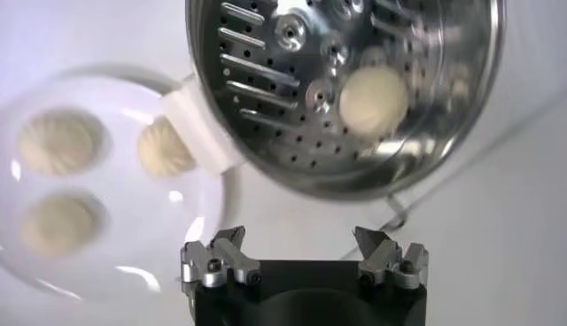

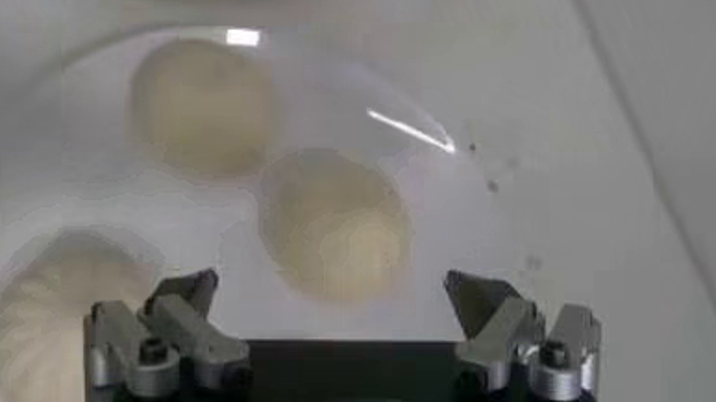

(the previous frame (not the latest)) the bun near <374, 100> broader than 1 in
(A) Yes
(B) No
(A) Yes
